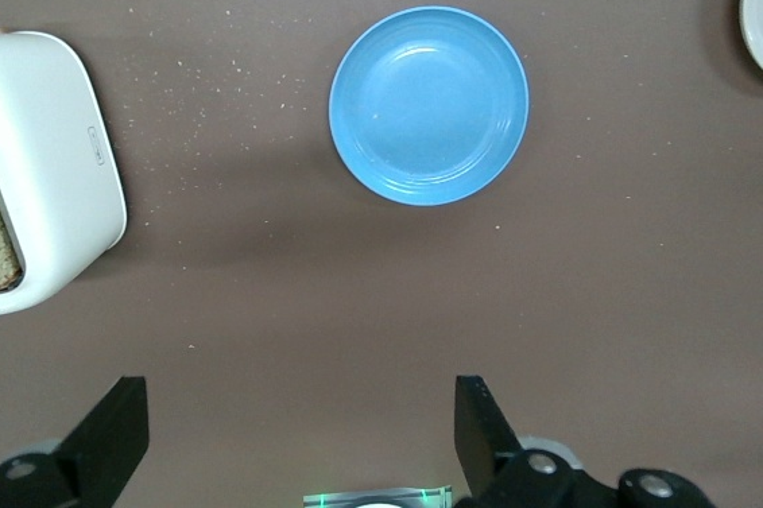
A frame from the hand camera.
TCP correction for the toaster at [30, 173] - Left: 8.8 in / up: 2.2 in
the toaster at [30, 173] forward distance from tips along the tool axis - 9.4 in
